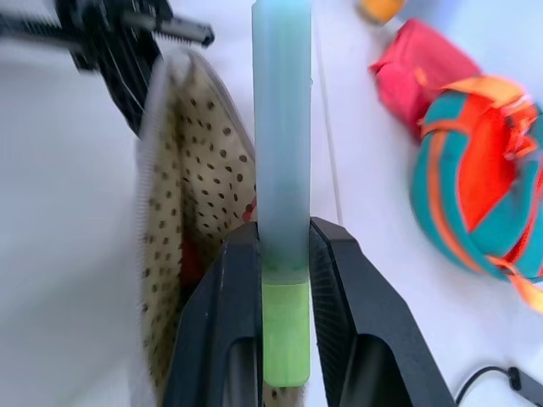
### Find a light green marker. Give the pixel, then the depth in centimeters.
(x=282, y=169), 9.1 centimetres

### Quick one: depth of the spot at (x=110, y=72)?
16.9 centimetres

